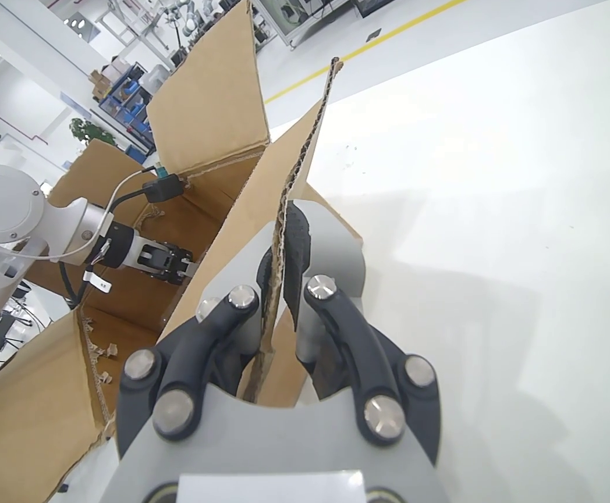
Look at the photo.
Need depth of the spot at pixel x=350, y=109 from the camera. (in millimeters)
It's 493 millimeters away.

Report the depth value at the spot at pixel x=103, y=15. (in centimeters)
It's about 472.5 centimeters away.

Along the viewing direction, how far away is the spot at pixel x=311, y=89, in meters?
Approximately 2.247 meters.

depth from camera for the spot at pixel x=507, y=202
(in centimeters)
Depth: 24.7 centimeters.

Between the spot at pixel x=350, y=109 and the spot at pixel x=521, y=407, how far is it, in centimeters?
47.6 centimeters

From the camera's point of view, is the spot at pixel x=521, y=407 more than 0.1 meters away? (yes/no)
yes

